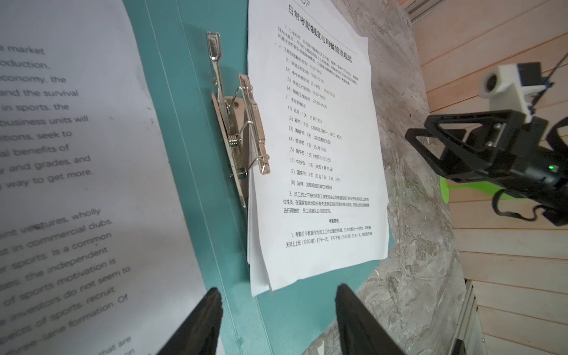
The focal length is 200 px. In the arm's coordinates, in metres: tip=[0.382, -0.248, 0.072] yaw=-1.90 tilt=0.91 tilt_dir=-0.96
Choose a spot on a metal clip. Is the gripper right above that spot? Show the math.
Metal clip: at (237, 111)
Going straight down, the gripper lands at: (227, 277)
Offset right in the picture ≈ -0.002 m
Offset up in the picture ≈ 0.114 m
Picture right, in the arm's axes = (cos(yaw), sin(yaw)) = (cos(-1.90), sin(-1.90)) = (-0.323, -0.946)
Picture up, in the arm's axes = (-sin(yaw), cos(yaw)) = (0.946, -0.323)
Move = offset right * picture right + offset up * picture up = -0.002 * (-0.323, -0.946) + 0.114 * (0.946, -0.323) = (0.108, -0.035) m
Goal = tip + move = (0.382, -0.248) + (0.108, -0.035) = (0.490, -0.283) m
Length of the move = sqrt(0.108^2 + (-0.035)^2) = 0.114 m
Lined up (within 0.02 m)? 0.114 >= 0.02, so no
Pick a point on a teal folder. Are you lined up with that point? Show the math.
Teal folder: at (271, 323)
Going straight down, the gripper lands at: (227, 277)
Offset right in the picture ≈ 0.038 m
Offset up in the picture ≈ -0.037 m
Picture right, in the arm's axes = (cos(yaw), sin(yaw)) = (cos(-1.90), sin(-1.90)) = (-0.323, -0.946)
Picture up, in the arm's axes = (-sin(yaw), cos(yaw)) = (0.946, -0.323)
Move = offset right * picture right + offset up * picture up = 0.038 * (-0.323, -0.946) + (-0.037) * (0.946, -0.323) = (-0.047, -0.024) m
Goal = tip + move = (0.382, -0.248) + (-0.047, -0.024) = (0.335, -0.272) m
Length of the move = sqrt((-0.047)^2 + (-0.024)^2) = 0.053 m
Lined up (within 0.02 m)? 0.053 >= 0.02, so no
